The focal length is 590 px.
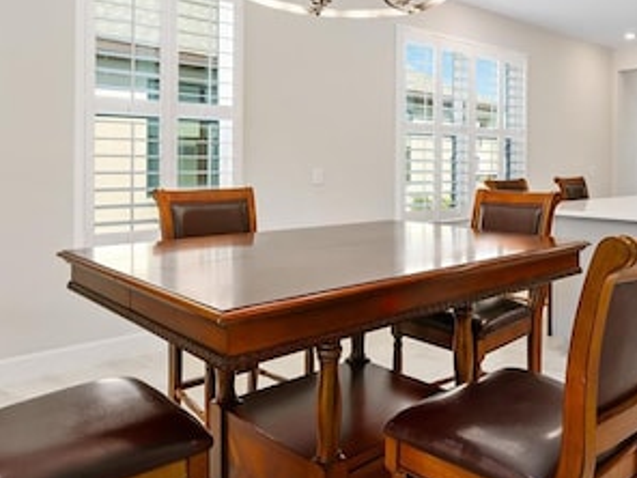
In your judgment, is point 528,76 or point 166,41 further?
point 528,76

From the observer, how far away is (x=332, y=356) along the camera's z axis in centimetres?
153

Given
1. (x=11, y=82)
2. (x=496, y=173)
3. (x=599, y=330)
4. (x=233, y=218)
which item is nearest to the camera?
(x=599, y=330)

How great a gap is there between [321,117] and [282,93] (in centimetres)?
36

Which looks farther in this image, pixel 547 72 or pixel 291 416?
pixel 547 72

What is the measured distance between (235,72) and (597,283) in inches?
135

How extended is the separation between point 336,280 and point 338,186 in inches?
126

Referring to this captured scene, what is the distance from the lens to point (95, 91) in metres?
3.60

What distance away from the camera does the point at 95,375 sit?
3.61 metres

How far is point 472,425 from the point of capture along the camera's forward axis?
1248 mm

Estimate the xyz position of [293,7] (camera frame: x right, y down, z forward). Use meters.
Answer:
(-0.09, -0.97, 2.44)

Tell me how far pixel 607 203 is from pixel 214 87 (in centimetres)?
270

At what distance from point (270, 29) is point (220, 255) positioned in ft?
8.77

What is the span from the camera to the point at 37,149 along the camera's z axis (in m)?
3.51

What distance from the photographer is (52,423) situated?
143cm

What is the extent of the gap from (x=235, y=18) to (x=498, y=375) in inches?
127

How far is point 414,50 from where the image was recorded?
4953 mm

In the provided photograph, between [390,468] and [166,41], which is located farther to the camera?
[166,41]

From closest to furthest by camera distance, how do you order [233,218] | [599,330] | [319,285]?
[599,330] < [319,285] < [233,218]

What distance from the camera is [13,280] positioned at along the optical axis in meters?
3.54

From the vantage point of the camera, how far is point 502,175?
19.3 ft

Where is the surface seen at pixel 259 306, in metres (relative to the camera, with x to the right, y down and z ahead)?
(-0.10, 0.12, 1.20)

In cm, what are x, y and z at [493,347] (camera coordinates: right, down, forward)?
(72, 44, 235)
